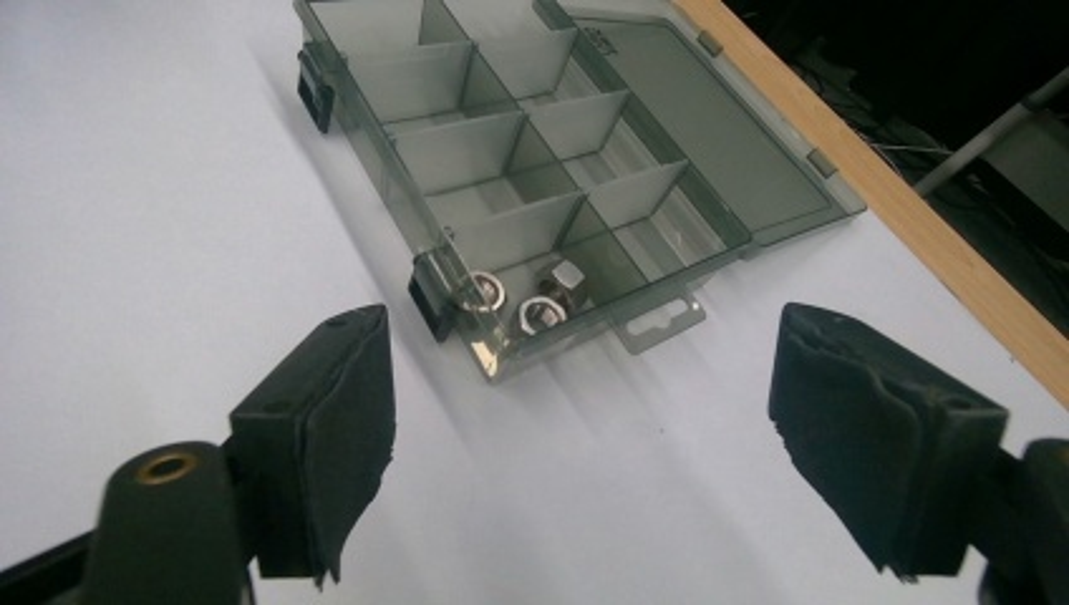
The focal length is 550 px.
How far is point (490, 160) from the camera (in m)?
0.259
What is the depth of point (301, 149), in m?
0.250
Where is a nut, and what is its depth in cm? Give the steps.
Position in the image: (563, 283)
Edges: (554, 300), (577, 267)
Size in pixels = sqrt((577 - 554)^2 + (300 - 267)^2) = 40 px
Actual size ≈ 1.7 cm
Depth = focal length * actual size / size in pixels = 550 * 1.7 / 40 = 23.4 cm
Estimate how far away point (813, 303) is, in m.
0.299
